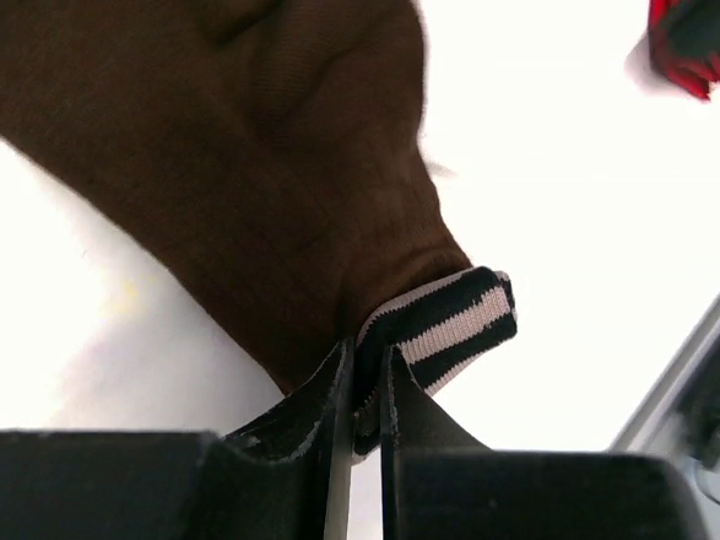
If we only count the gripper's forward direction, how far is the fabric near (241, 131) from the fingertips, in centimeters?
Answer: 3.5
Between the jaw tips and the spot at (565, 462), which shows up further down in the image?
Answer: the spot at (565, 462)
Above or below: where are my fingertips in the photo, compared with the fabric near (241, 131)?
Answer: below
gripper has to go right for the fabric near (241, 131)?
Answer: no
